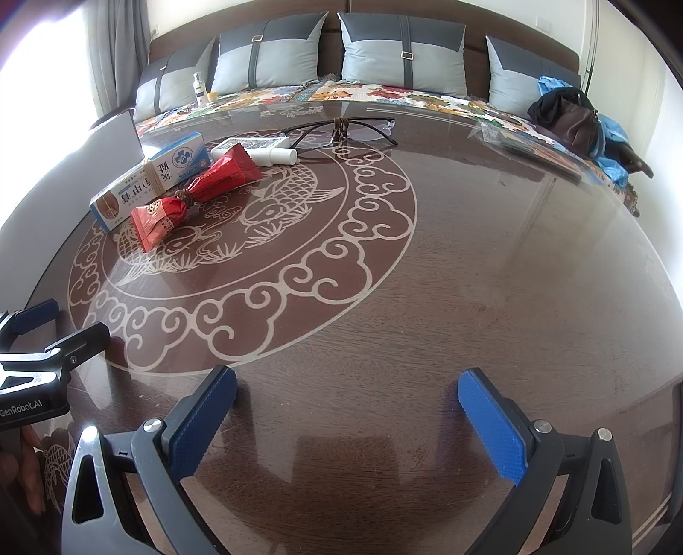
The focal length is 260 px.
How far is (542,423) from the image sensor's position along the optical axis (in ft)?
0.20

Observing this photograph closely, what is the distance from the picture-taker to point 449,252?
0.16 meters

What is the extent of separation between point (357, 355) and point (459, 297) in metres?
0.07

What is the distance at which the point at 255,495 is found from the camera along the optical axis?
8.1cm

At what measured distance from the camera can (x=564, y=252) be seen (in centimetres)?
16.8

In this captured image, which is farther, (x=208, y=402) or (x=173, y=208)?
(x=173, y=208)

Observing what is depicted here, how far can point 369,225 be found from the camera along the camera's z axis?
17.6 centimetres

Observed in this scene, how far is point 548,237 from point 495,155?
0.549ft

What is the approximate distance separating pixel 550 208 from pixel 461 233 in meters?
0.15

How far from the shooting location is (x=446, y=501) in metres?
0.08

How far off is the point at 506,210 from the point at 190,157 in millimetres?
315

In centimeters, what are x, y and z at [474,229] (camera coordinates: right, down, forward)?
(9.6, -4.7, 17.7)

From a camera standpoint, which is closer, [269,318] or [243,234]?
[269,318]

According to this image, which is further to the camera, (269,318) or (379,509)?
(269,318)

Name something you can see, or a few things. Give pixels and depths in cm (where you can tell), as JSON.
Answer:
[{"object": "bag", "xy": [568, 115]}, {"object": "table", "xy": [470, 257], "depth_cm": 16.0}]

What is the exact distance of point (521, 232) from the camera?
0.18m

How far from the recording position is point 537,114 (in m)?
0.68

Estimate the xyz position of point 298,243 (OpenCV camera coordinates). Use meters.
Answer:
(-0.031, -0.032, 0.166)
